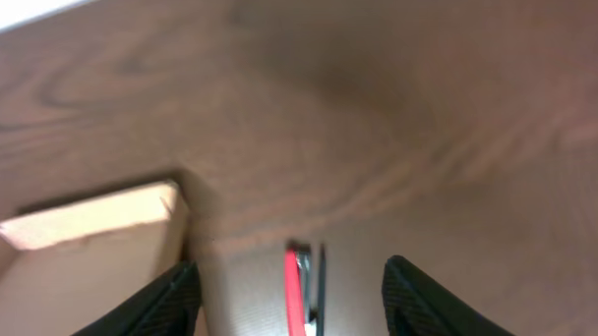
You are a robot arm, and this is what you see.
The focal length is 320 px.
Q: Find out if pixel <231, 185> is farther than 6 inches from the camera
(yes/no)
A: yes
Q: What depth would a depth sensor at the camera report for pixel <567, 123>? (in inches) Round it.
A: Its depth is about 13 inches.
Q: How far off is pixel <497, 316> from whoever took this picture? (in inches) Round it.
A: About 12 inches.
Q: I'd like the distance from the camera to pixel <141, 188>. (in inches) Round it.
A: Pixel <141, 188> sits about 13 inches away.
Q: i need the depth for pixel <44, 10>
(in inches) Round it.
A: Approximately 14 inches.
Q: How far is pixel <225, 221> from me, looking through this camera? (in inches) Round it.
A: Looks like 13 inches.
